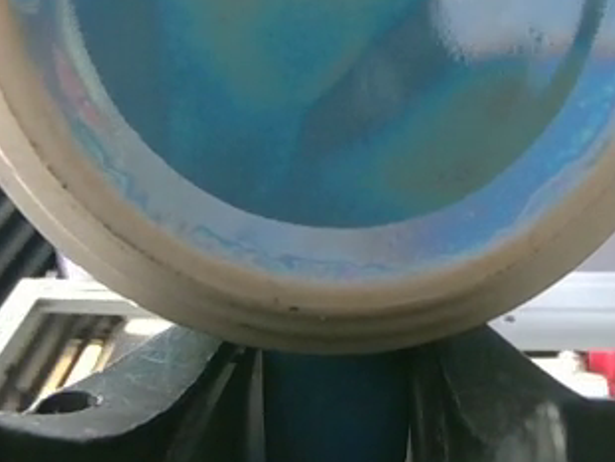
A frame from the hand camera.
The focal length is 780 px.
### Give me the depth of the surface at [306, 52]. Reply in plain English.
Looking through the camera, the surface at [306, 52] is about 3.4 inches away.

### Could you estimate how far the surface at [596, 4] is from the camera? Reply in plain English.
From where the picture was taken, the surface at [596, 4] is about 3.4 inches away.

### Between the surface at [536, 332] and the surface at [72, 199], which is further from where the shot was taken? Reply in plain English.
Between the surface at [72, 199] and the surface at [536, 332], the more distant from the lens is the surface at [536, 332].

### What distance separates the surface at [248, 232] from the camera? Reply in plain English.
The surface at [248, 232] is at a depth of 3.5 inches.

### Measure the straight-line distance from the surface at [306, 52] to the surface at [453, 346]. Reply in plain English.
distance from the surface at [306, 52] to the surface at [453, 346] is roughly 1.5 inches

### What's the depth to the surface at [231, 195]? Reply in plain English.
The z-distance from the camera to the surface at [231, 195] is 3.5 inches.

